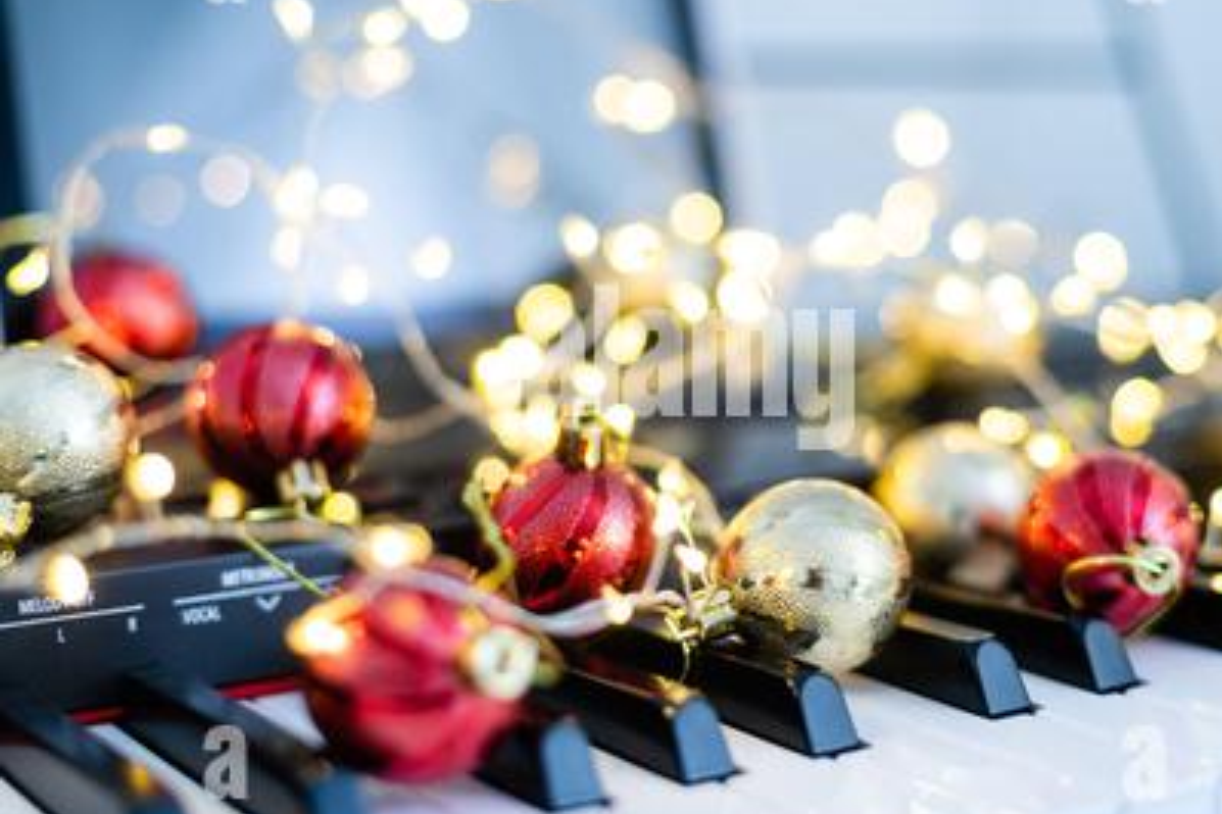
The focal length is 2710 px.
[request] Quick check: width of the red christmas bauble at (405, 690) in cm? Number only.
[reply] 2.9
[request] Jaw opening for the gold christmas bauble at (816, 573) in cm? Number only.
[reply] 3.0
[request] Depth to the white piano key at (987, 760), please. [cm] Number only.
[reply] 41.9
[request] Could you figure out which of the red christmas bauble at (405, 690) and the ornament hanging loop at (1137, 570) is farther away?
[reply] ornament hanging loop
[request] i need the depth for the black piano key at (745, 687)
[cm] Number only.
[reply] 43.6
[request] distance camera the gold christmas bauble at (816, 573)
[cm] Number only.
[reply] 44.5
